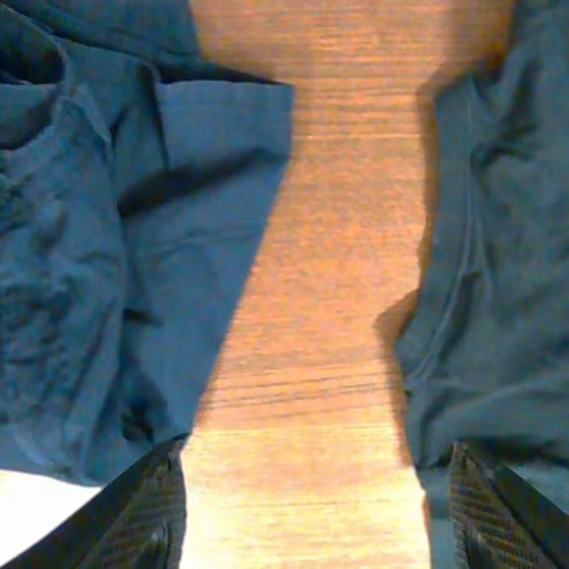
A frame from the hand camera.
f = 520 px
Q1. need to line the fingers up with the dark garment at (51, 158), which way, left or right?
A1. left

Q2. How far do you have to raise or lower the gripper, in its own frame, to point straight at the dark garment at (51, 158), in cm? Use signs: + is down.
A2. -2.3

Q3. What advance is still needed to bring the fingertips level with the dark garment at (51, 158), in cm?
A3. 15.7

